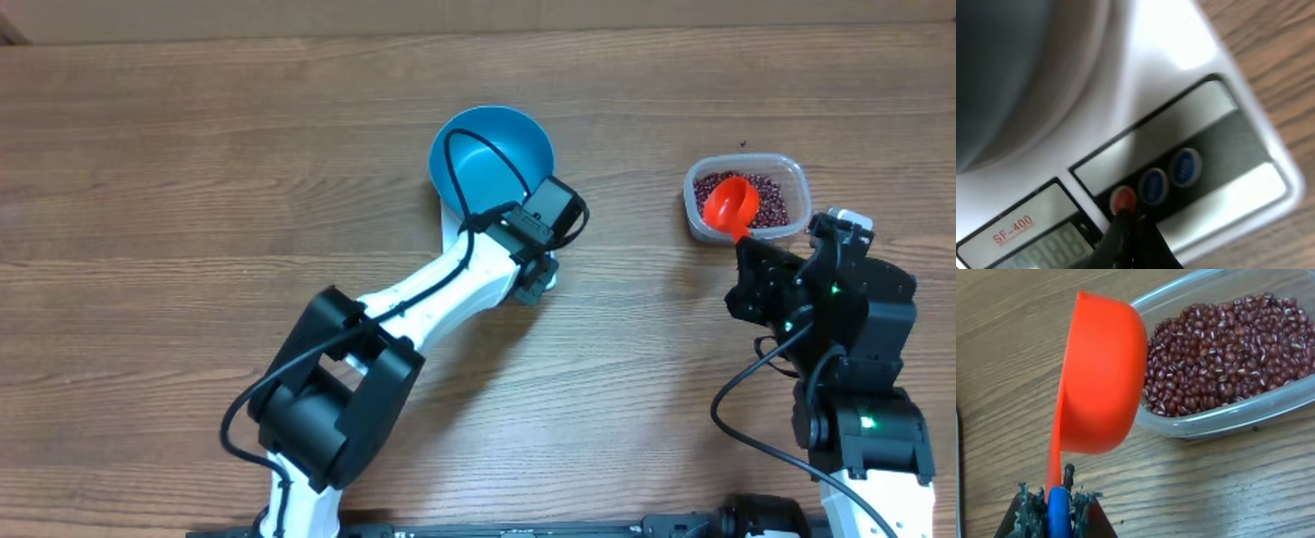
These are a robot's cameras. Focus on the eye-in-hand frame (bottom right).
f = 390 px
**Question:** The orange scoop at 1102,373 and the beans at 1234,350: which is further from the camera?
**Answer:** the beans

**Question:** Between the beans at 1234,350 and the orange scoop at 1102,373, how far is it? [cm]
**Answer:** 18.8 centimetres

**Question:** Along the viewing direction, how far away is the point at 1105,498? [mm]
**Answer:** 324 millimetres

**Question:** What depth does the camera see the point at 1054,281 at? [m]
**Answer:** 0.448 metres

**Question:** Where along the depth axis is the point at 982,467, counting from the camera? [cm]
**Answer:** 36.7 centimetres

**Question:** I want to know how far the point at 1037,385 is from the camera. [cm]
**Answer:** 39.0 centimetres

